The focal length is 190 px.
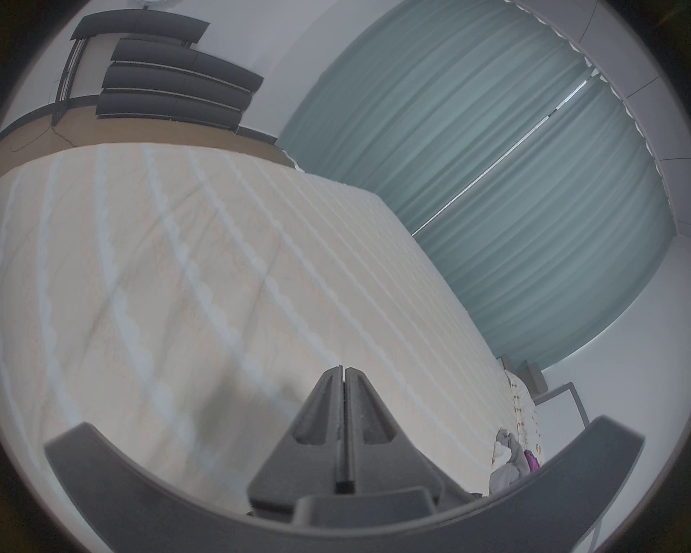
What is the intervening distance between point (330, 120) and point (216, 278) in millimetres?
1755

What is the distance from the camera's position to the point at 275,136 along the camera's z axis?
160.3 cm

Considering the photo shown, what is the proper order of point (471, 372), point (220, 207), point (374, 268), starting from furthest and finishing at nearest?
1. point (471, 372)
2. point (374, 268)
3. point (220, 207)

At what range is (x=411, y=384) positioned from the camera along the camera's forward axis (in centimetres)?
28.3

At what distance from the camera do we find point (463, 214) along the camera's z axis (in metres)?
1.121

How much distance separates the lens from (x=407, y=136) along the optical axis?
110.8cm

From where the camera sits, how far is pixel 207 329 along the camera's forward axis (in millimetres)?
141

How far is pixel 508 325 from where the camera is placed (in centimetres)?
117.9

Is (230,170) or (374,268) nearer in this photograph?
(230,170)

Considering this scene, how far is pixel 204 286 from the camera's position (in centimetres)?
15.9

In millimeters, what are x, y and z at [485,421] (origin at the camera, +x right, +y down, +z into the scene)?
(435, 450, 396)

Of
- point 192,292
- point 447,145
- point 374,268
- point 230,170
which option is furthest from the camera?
point 447,145

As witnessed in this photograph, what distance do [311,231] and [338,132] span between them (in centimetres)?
148.4

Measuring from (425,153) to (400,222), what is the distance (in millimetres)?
598

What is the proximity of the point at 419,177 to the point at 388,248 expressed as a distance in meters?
0.925

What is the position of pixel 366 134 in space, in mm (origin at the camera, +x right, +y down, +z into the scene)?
(169, -1097, 1239)

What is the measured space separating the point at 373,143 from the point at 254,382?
5.230ft

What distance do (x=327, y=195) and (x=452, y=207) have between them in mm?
1034

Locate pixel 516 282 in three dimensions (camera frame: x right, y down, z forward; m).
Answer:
(1.251, 0.049, 1.064)

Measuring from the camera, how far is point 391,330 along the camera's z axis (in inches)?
13.25

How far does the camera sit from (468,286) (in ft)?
4.136

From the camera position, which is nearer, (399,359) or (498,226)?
(399,359)

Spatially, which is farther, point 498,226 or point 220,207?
point 498,226
